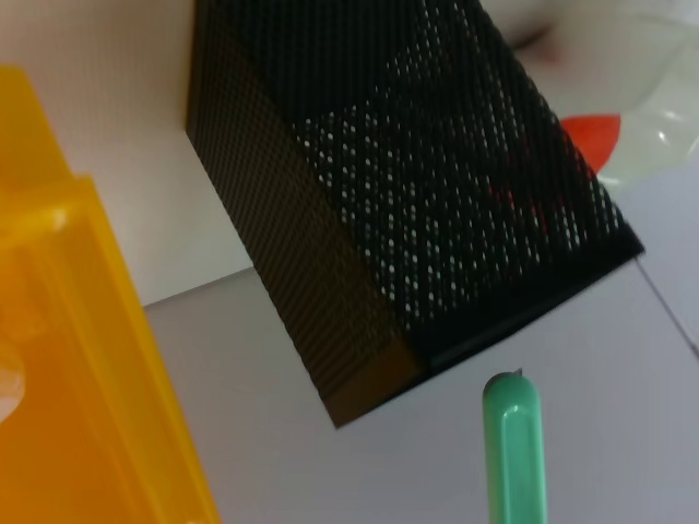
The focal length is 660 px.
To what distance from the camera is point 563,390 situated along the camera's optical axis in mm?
420

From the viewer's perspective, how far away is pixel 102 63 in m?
0.172

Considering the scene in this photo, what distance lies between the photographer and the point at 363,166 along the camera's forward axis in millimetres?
152

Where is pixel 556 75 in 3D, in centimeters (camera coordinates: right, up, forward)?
(7.7, 7.3, 25.7)

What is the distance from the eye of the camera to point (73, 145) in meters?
0.198

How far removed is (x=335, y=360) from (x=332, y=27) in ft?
0.279

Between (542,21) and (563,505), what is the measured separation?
271 millimetres

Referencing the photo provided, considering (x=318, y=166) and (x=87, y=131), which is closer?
(x=318, y=166)

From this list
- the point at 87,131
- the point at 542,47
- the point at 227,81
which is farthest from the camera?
the point at 542,47

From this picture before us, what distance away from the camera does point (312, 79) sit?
0.516 ft

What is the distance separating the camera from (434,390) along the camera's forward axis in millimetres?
396

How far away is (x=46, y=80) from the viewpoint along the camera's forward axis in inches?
6.60

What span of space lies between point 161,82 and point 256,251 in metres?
0.056

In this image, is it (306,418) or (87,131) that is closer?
(87,131)

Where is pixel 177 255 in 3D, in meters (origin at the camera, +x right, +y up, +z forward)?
(-0.085, 0.004, 0.314)

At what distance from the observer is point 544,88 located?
0.821ft

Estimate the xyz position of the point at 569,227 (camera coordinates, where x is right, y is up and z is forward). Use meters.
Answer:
(0.052, 0.009, 0.161)

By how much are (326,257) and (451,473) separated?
0.259 m

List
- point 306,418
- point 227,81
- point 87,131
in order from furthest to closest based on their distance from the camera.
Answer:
point 306,418
point 87,131
point 227,81

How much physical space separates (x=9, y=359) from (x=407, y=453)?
0.214m

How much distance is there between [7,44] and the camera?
0.496 feet

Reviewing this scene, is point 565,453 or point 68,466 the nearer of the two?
point 68,466

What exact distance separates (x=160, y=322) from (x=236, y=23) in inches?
9.28
